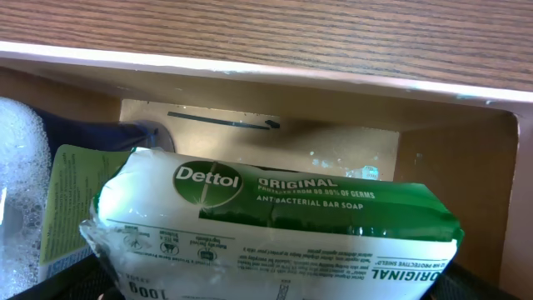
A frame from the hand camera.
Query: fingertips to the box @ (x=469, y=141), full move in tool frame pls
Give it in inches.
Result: right by 2.8 / up by 1.4 / forward by 0.6
